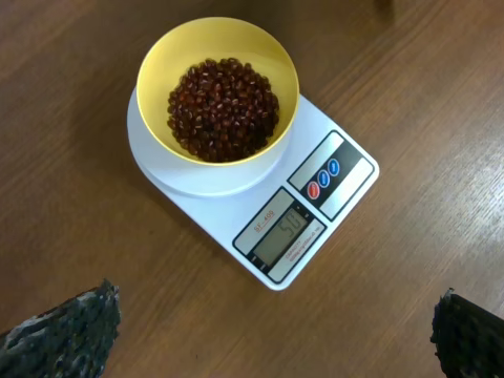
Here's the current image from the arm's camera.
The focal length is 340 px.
Relative distance to fingertips: is the white scale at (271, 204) or the pale-yellow bowl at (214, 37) closer? -> the white scale
how far to the display at (292, 224) from the fingertips
(in centimeters) -> about 21.0 cm
